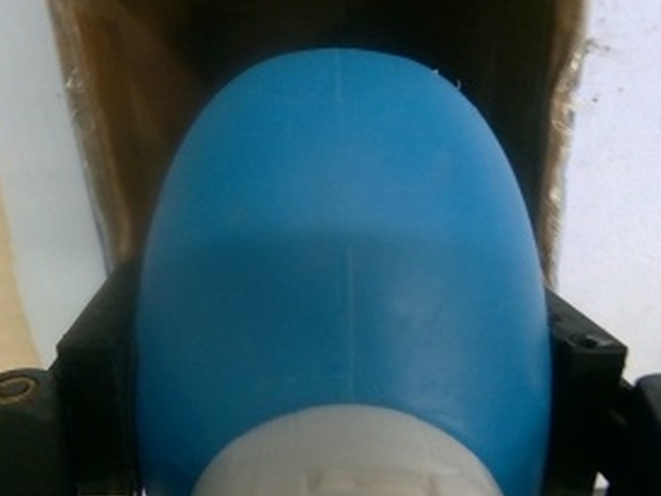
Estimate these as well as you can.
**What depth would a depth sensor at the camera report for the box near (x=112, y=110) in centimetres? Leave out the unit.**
11.4

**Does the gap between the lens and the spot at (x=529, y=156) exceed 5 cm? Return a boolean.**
true

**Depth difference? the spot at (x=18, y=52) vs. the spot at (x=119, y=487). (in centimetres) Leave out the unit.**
18.2

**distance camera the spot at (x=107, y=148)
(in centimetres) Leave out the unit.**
11.0

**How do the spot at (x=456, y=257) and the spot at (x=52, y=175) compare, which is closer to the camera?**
spot at (x=456, y=257)

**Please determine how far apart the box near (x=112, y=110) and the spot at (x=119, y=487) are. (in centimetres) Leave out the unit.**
8.1

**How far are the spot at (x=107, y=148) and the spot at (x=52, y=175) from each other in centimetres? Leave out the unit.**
19.8

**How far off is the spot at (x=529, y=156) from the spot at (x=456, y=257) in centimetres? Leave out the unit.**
4.0

